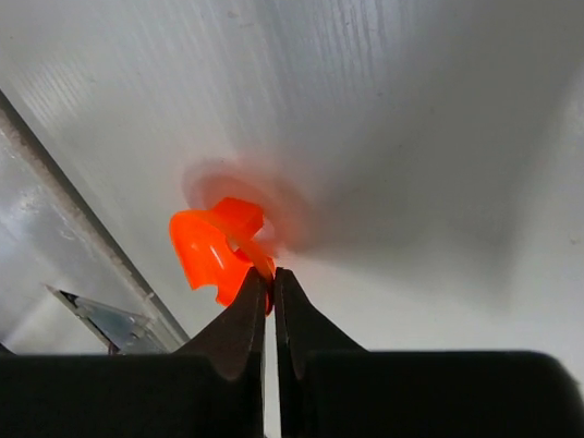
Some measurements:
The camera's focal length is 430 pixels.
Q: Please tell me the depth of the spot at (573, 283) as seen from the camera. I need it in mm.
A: 110
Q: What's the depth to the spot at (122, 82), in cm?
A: 13.3
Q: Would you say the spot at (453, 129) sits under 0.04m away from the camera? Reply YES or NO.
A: NO.
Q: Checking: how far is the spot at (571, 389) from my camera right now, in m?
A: 0.034
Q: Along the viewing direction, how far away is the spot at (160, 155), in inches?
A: 6.0
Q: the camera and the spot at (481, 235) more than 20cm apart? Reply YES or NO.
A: NO.
